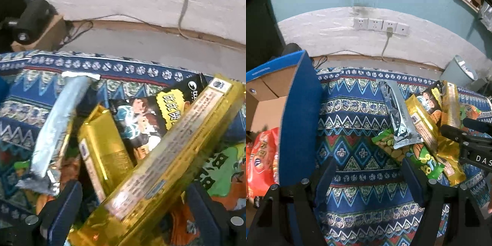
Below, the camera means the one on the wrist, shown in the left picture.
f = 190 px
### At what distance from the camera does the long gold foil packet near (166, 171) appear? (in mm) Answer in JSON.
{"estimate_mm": 118}

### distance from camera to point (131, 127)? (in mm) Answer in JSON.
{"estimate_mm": 182}

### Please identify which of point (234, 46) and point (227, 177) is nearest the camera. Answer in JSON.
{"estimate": "point (227, 177)"}

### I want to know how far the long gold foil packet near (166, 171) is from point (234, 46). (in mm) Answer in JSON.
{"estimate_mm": 803}

